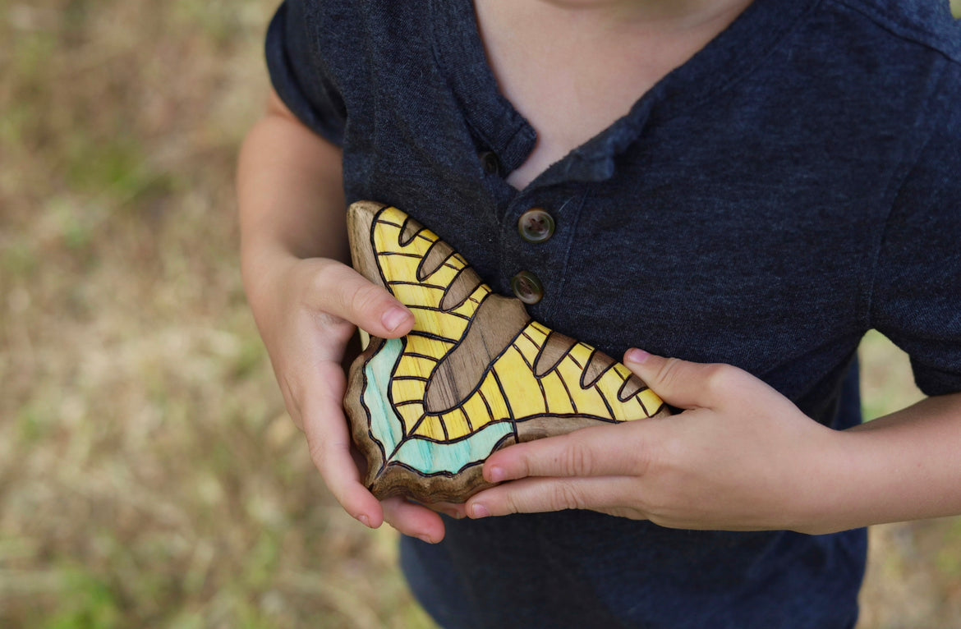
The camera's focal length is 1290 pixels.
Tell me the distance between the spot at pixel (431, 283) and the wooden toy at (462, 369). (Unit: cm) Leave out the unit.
3
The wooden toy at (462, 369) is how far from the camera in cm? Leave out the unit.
46
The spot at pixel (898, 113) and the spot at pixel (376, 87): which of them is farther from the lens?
spot at pixel (376, 87)
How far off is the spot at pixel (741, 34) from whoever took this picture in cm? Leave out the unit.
43
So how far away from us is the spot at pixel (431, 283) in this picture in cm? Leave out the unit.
47
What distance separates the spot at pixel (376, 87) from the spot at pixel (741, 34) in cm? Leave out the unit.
14
